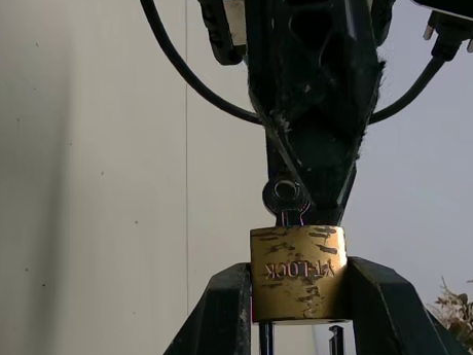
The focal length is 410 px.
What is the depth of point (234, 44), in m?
0.13
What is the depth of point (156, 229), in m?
0.34
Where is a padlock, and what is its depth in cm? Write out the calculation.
Position in the image: (297, 261)
Opposite edges: (298, 226), (298, 322)
Apparent size = 322 - 226 = 96 px
Real size ≈ 2.2 cm
Distance from the camera = focal length × real size / apparent size = 410 × 2.2 / 96 = 9.4 cm
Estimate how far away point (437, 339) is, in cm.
6.6
